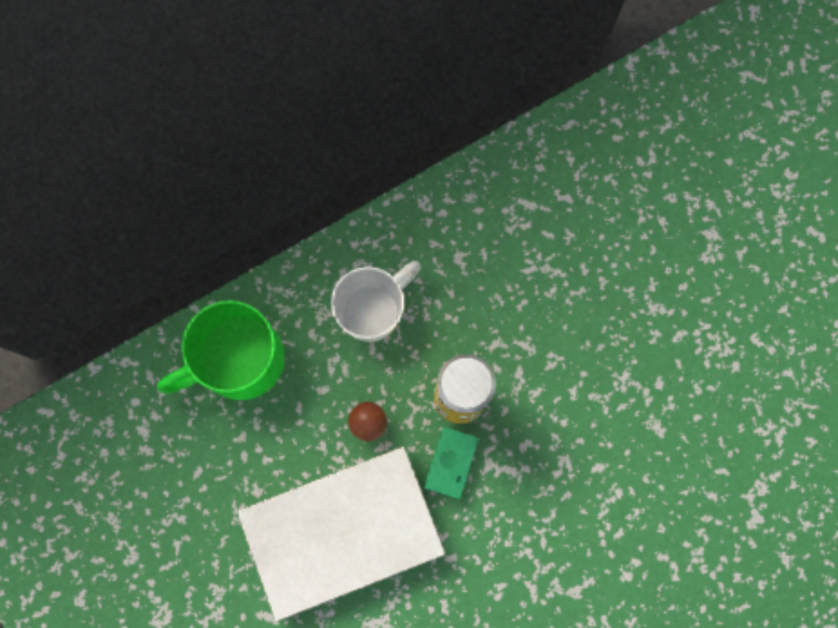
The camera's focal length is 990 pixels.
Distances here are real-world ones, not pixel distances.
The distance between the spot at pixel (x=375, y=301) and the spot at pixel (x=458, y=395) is 19.1 cm.
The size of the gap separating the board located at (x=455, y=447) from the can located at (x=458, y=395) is 0.8 cm.
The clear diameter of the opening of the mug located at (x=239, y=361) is 8.4 cm.
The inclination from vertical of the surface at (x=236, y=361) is 90 degrees.
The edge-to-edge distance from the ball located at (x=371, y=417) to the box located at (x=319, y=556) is 1.8 cm.
